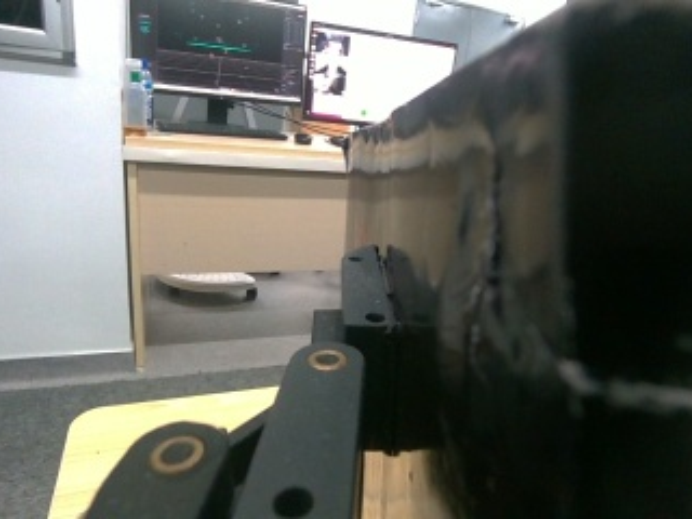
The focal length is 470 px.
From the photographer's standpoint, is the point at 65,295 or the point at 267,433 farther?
the point at 65,295

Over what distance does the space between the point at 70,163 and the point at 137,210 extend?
20.8 centimetres

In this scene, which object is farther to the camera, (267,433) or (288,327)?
(288,327)

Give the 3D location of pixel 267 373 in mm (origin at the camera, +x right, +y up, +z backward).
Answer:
(-264, -379, -1563)

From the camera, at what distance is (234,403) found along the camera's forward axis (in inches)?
18.30

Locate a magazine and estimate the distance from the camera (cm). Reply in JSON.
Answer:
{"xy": [576, 282], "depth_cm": 4.2}

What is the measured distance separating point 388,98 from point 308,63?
0.343m

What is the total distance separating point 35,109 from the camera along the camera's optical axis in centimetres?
118.7

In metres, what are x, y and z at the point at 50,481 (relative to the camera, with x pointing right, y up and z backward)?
(-0.678, -0.509, -1.063)

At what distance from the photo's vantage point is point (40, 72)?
1167mm

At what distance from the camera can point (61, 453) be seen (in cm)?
114.2

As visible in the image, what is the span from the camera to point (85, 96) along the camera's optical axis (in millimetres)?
1216

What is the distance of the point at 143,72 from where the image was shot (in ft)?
4.330

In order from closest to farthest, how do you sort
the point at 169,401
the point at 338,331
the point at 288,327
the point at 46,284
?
the point at 338,331
the point at 169,401
the point at 46,284
the point at 288,327

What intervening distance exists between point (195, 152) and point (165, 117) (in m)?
0.488

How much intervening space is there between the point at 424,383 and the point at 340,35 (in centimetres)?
183.4

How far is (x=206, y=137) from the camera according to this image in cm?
152.0

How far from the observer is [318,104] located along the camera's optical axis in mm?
1767
